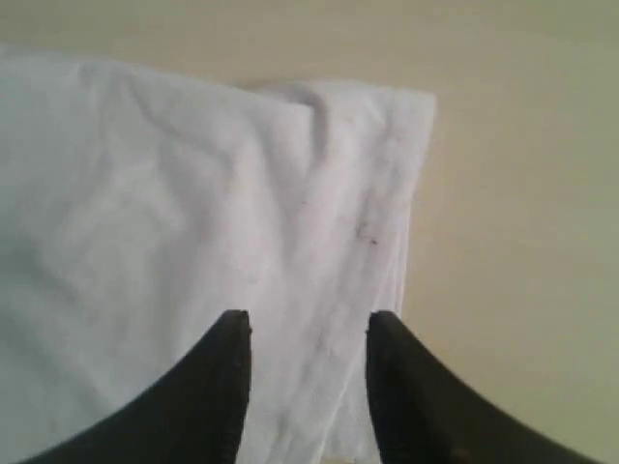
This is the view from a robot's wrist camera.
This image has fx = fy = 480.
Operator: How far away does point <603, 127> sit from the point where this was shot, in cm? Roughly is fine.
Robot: ~23 cm
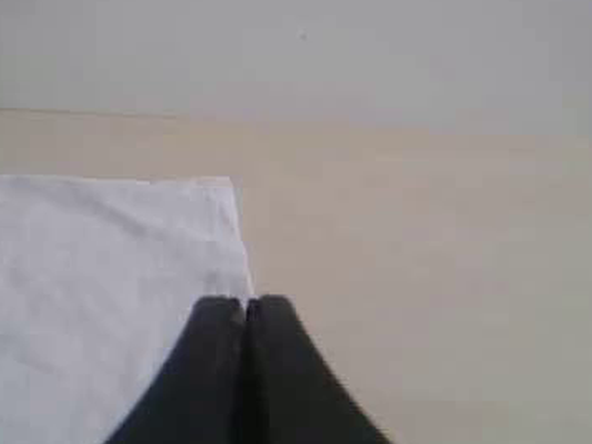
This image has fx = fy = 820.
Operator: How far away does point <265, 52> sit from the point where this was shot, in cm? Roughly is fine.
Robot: ~66 cm
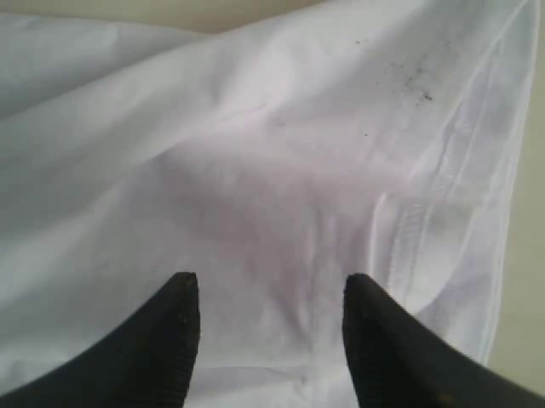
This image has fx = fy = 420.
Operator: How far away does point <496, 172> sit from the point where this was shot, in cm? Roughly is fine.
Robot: ~17 cm
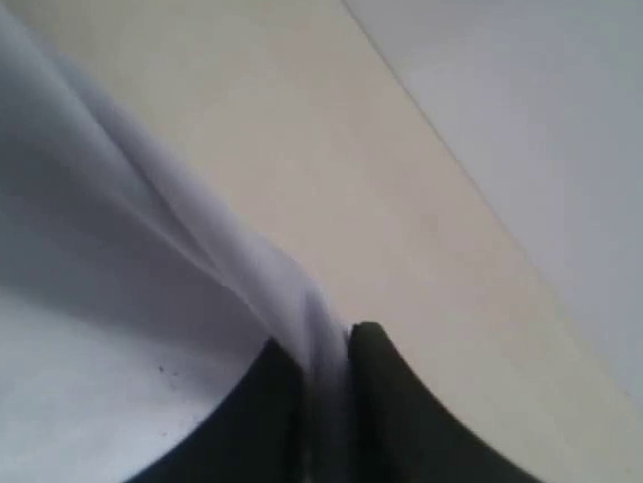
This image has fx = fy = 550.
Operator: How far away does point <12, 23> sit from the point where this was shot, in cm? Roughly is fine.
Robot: ~17 cm
